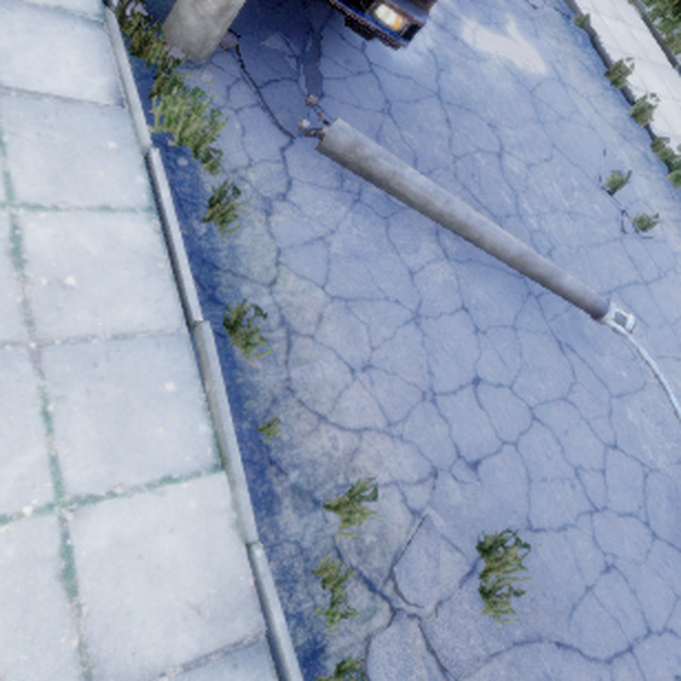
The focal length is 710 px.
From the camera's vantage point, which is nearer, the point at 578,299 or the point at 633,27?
the point at 578,299

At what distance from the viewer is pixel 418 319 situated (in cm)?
635

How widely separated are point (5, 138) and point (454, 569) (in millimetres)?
4446

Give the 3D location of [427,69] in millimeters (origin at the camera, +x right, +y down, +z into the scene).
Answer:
(1099, -3396, 8416)

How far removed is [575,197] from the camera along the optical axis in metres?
8.92

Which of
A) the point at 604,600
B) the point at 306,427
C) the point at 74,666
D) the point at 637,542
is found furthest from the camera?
the point at 637,542

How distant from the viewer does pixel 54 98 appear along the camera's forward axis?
5315 mm

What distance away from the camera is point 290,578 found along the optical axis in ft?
15.4

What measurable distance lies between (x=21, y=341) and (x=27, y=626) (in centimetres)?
158

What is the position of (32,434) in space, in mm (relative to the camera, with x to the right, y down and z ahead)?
(-1744, 504, 4252)

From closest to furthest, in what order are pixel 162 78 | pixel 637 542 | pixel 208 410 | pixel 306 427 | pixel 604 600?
pixel 208 410
pixel 306 427
pixel 162 78
pixel 604 600
pixel 637 542

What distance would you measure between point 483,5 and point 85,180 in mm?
7549

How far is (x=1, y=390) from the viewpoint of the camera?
14.0 ft

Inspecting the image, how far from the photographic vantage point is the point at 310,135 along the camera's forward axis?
6621 mm

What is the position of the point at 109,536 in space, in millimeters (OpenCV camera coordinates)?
(-1279, 1064, 4227)

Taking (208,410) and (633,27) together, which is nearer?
(208,410)

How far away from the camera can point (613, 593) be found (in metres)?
6.12

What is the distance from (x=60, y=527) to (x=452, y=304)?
3.88m

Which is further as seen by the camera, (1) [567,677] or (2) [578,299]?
(2) [578,299]

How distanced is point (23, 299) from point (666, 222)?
8873 millimetres

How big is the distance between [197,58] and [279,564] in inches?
172

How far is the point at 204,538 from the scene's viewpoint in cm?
445

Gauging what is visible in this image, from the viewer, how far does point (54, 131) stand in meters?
5.19
